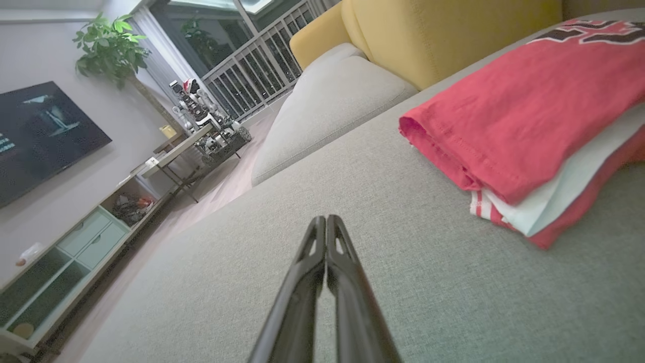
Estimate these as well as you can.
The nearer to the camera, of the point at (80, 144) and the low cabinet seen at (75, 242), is the low cabinet seen at (75, 242).
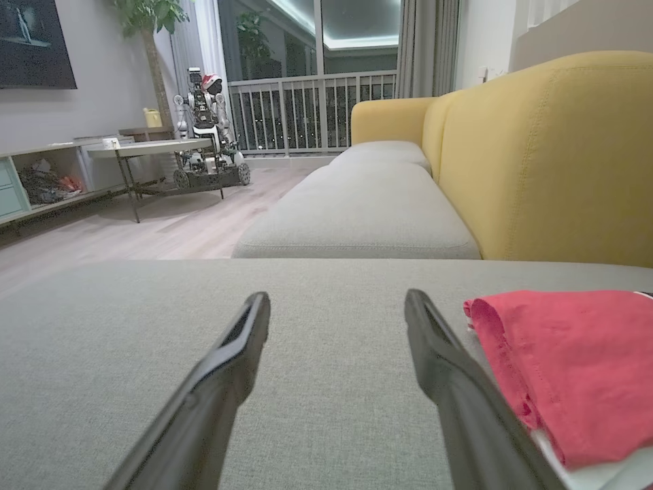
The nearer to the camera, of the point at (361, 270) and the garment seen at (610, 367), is the garment seen at (610, 367).
